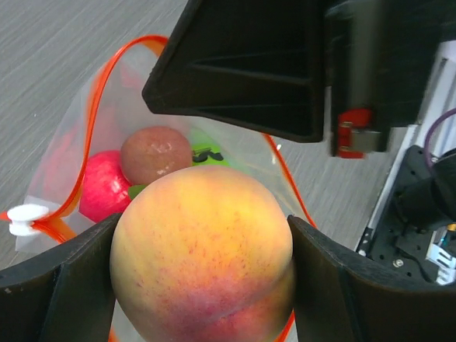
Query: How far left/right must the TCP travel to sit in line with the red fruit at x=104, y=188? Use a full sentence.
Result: The arm's lateral step to align the jaws with the red fruit at x=104, y=188 is 0.097 meters to the left.
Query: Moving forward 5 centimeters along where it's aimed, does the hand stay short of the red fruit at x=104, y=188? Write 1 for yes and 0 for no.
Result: 1
